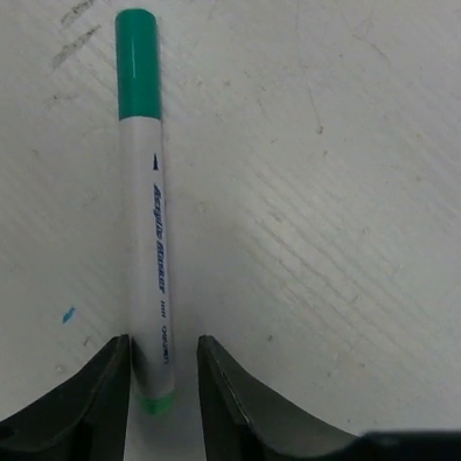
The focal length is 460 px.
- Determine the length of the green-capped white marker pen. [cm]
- Approximately 12.4 cm.
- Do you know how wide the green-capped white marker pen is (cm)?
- Looks like 1.1 cm.
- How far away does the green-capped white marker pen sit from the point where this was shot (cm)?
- Somewhere near 13.3 cm.
